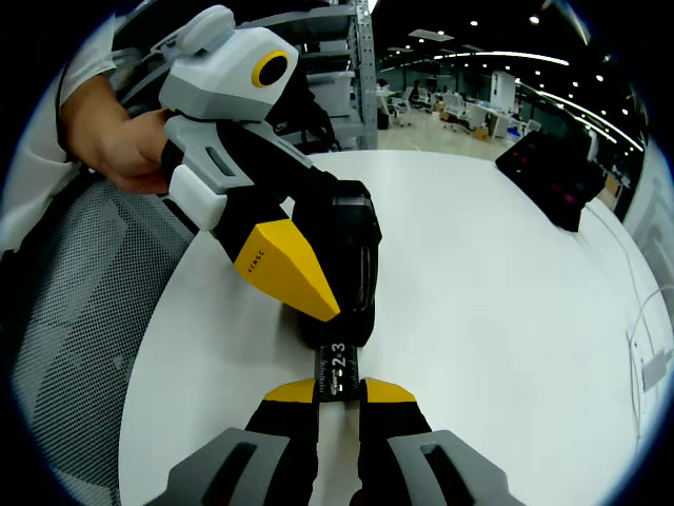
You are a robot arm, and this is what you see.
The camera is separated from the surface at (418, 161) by 34.8 centimeters.
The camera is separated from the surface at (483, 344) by 13.3 centimeters.
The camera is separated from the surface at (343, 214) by 11.0 centimeters.
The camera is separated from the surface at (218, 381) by 12.9 centimeters.
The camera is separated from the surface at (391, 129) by 306.8 centimeters.
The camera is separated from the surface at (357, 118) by 86.2 centimeters.
